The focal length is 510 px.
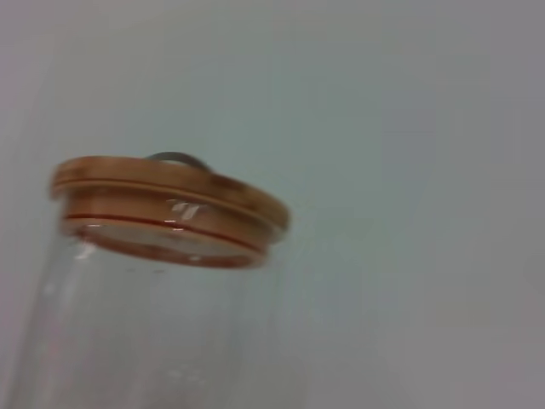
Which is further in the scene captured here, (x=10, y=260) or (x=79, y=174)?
(x=10, y=260)

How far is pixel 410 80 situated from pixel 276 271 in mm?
201

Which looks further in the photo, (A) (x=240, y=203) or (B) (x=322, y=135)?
(B) (x=322, y=135)

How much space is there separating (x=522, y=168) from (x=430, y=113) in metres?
0.084

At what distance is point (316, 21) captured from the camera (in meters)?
0.479

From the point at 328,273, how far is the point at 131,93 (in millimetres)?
237

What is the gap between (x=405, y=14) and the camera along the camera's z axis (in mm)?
461

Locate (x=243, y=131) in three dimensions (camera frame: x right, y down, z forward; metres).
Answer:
(-0.032, -0.067, 0.466)

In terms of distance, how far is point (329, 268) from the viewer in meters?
0.423

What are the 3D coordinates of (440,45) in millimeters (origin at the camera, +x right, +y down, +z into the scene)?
(140, -138, 448)

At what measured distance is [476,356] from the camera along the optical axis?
37.5cm

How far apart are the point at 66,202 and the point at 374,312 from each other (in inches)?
9.47

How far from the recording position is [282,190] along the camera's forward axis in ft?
1.465

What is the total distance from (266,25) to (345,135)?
136 millimetres

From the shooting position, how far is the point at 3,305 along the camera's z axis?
40.9cm

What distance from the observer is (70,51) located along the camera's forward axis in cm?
46.4

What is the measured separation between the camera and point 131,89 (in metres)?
0.467

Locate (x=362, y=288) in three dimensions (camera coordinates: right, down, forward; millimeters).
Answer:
(67, 66, 415)

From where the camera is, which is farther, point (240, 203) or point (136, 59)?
point (136, 59)

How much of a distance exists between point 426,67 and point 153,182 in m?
0.283

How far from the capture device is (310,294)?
0.420m
